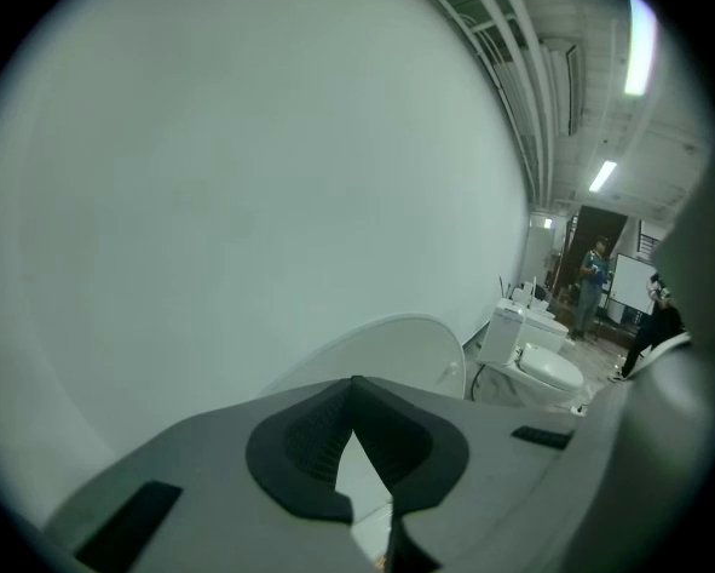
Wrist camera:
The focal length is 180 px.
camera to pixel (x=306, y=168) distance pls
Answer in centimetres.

33.9

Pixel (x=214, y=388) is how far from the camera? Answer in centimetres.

31.5

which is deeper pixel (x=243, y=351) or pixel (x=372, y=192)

pixel (x=372, y=192)

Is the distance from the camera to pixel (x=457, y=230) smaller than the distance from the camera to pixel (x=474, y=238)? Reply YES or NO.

YES

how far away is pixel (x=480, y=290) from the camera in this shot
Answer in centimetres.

135.7

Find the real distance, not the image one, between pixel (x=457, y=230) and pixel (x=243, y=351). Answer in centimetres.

99.0

